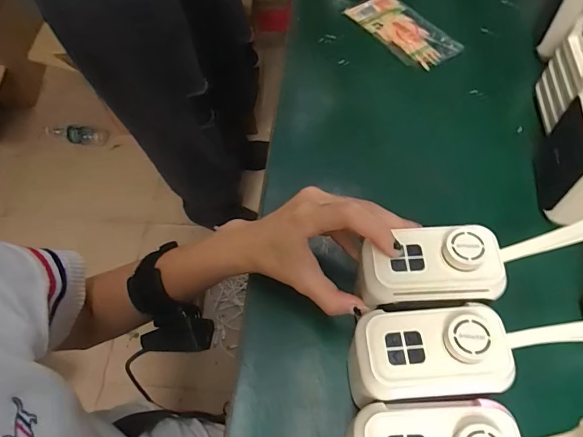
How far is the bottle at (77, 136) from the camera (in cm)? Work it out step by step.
Endpoints: (47, 132), (109, 134)
True size: about 22.9 cm
Apparent size = sqrt((109 - 47)^2 + (134 - 132)^2) = 62 px
Focal length: about 410 px
Distance from the camera = focal length * true size / apparent size = 410 * 22.9 / 62 = 151.4 cm
